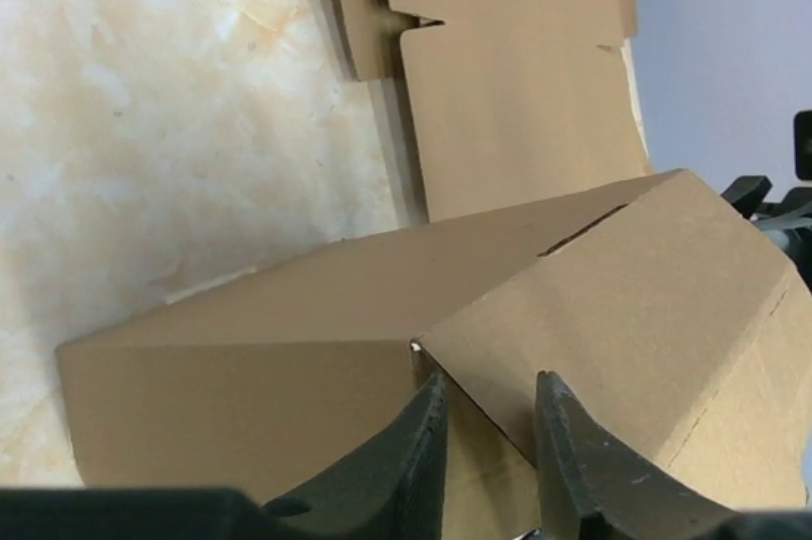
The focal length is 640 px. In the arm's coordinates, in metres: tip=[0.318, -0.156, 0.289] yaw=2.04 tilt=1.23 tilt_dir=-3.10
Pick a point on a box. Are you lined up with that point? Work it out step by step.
Box: pixel (616, 285)
Spot straight below the gripper: (461, 387)
Error right in the image ≈ 0.072 m
Error up in the image ≈ 0.035 m
Image right, in the arm's axes = (cos(yaw), sin(yaw)) = (cos(2.04), sin(2.04)) = (-0.452, 0.892)
Image up, in the arm's axes = (-sin(yaw), cos(yaw)) = (-0.892, -0.452)
Move = error right × image right + error up × image up = 0.072 × (-0.452, 0.892) + 0.035 × (-0.892, -0.452) = (-0.064, 0.048) m
Goal = tip + move = (0.318, -0.156) + (-0.064, 0.048) = (0.254, -0.108) m
Length of the move = √((-0.064)² + 0.048²) = 0.080 m
Lined up (within 0.02 m)? 0.080 ≥ 0.02, so no
